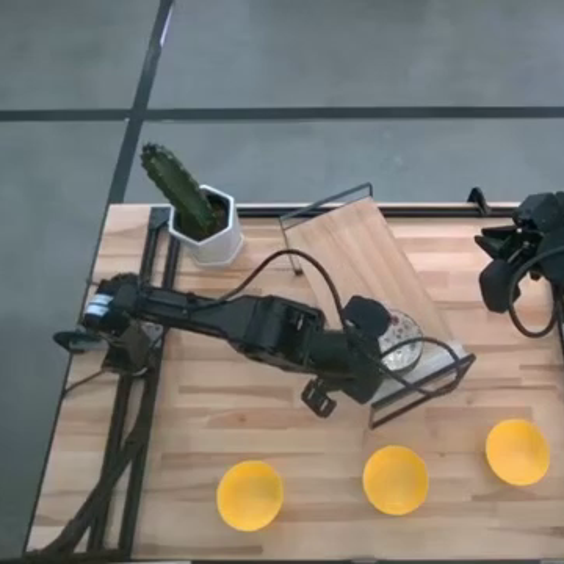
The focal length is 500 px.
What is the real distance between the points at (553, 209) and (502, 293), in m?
0.117
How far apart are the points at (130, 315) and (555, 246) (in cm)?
50.7
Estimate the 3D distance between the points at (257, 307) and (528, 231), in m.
0.327
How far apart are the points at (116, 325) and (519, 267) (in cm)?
52.4
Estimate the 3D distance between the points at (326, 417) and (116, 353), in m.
0.414
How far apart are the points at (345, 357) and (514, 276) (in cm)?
23.3
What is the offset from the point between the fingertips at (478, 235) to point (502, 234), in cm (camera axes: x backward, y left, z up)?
2.5, -2.6, 0.0
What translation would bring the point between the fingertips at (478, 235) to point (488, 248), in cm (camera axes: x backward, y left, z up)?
3.0, -0.5, -2.0
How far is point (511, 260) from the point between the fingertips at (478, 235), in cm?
9.7
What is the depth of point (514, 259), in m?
0.630
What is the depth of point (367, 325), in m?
0.703
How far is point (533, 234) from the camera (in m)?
0.567
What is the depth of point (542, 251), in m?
0.600
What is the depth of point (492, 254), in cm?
68.5
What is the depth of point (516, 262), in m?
0.634
